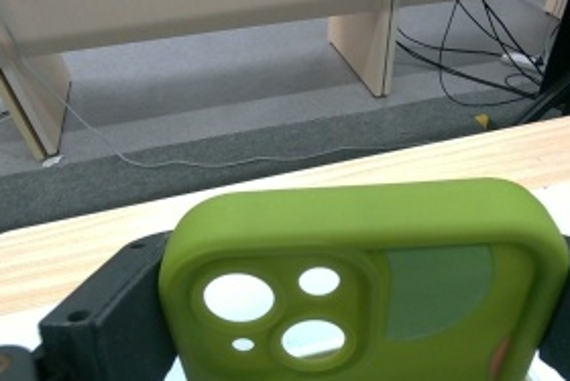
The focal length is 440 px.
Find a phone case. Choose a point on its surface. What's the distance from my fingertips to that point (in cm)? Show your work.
Where the fingertips would meet: pixel (356, 254), depth ≈ 11.4 cm
Phone case: pixel (359, 298), depth ≈ 7.2 cm
Ahead = object depth − fingertip depth = 7.2 − 11.4 = -4.2 cm
Right of the fingertips ≈ -0.3 cm
Down from the fingertips ≈ 0.4 cm
Total distance = √(ahead² + right² + down²) = √((-4.2)² + (-0.3)² + 0.4²) = 4.2 cm
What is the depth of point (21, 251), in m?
0.308
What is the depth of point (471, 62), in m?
1.872
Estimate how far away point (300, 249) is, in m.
0.065
